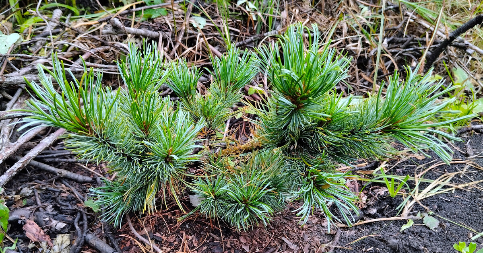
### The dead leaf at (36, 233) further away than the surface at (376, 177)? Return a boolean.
false

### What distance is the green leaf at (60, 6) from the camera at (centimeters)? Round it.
~67 centimeters

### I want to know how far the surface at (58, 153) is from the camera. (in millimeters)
~523 millimeters

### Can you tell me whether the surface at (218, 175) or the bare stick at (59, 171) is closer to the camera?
the surface at (218, 175)

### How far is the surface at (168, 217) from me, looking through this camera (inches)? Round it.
~17 inches

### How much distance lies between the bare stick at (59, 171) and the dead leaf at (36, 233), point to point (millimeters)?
~108 millimeters

